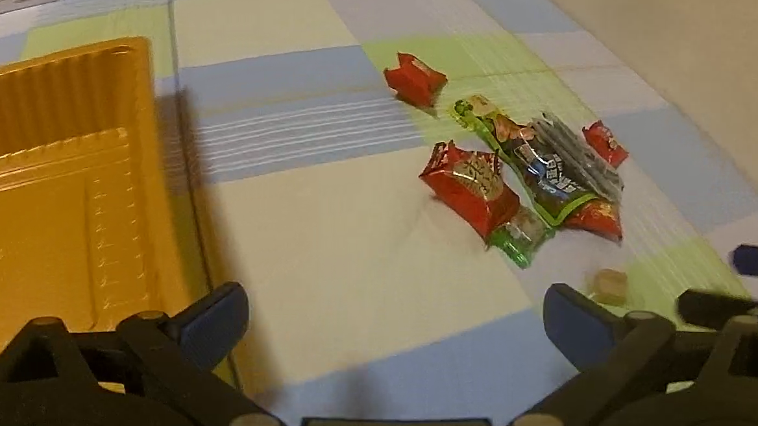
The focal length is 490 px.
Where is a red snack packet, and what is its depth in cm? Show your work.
Pixel: (411, 80)
Endpoints: (393, 68), (435, 94)
Size in the image = sqrt((435 - 393)**2 + (94 - 68)**2) = 49 px
Real size ~ 3.9 cm
Distance from the camera = focal length * real size / size in the image = 490 * 3.9 / 49 = 39.0 cm
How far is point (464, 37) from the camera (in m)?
0.491
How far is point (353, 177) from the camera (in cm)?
33.4
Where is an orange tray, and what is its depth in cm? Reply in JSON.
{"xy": [28, 200], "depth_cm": 27.4}
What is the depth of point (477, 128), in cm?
37.8
